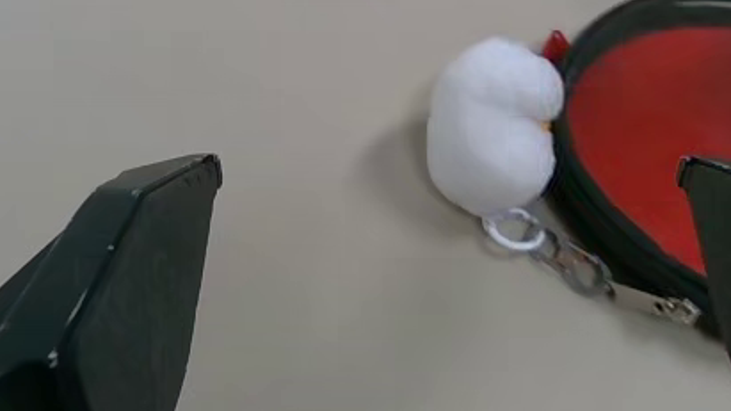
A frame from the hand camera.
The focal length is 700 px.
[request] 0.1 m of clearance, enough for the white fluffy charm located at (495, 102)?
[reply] Yes.
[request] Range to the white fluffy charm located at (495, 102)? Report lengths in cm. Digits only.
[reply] 23.9
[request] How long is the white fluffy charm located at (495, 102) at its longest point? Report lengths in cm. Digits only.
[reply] 6.2
